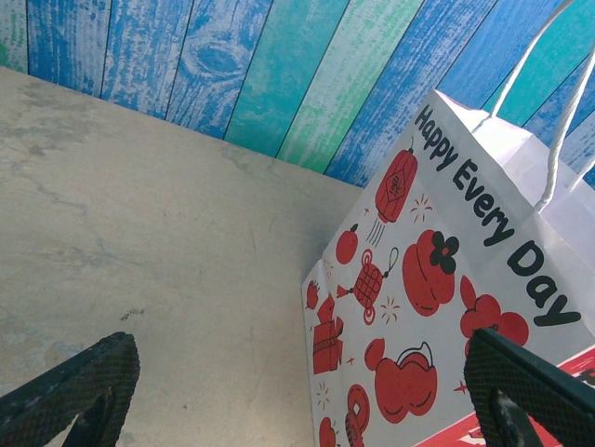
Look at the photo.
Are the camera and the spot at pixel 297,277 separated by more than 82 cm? No.
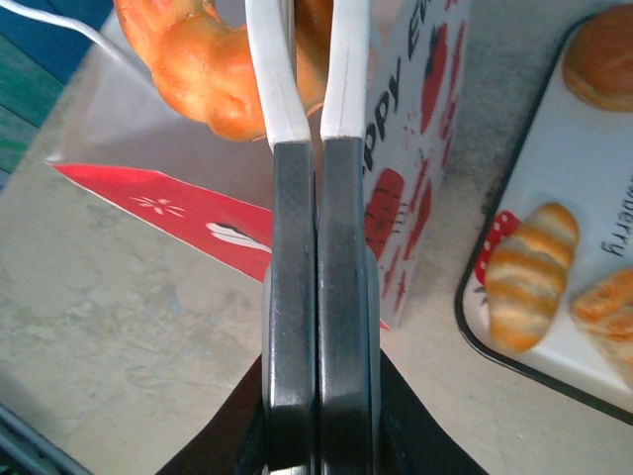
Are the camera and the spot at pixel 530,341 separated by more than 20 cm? Yes.
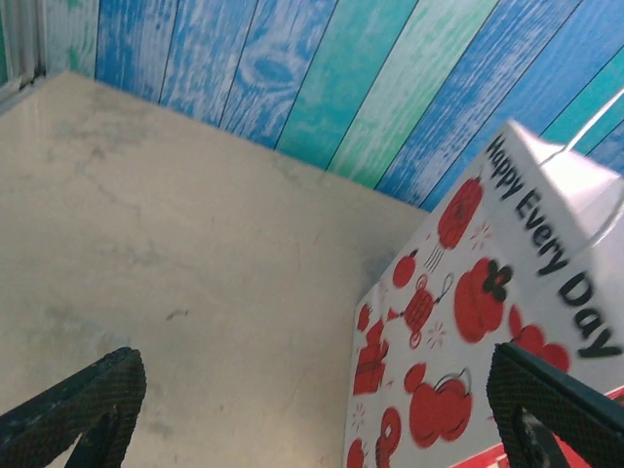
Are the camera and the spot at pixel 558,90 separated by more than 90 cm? No.
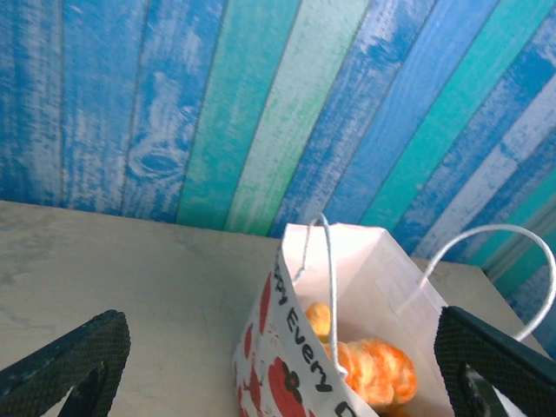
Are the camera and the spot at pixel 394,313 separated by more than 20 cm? Yes.
